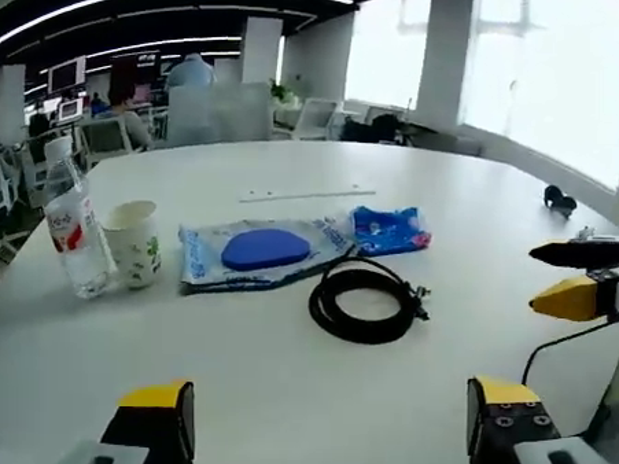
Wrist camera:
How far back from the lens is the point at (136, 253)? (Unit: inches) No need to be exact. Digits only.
10
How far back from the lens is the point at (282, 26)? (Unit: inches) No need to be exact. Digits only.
193
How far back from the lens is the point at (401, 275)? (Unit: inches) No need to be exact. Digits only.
14
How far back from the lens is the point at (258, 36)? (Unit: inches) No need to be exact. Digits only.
181
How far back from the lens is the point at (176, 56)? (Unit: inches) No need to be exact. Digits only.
187
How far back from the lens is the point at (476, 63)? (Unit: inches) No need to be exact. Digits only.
88
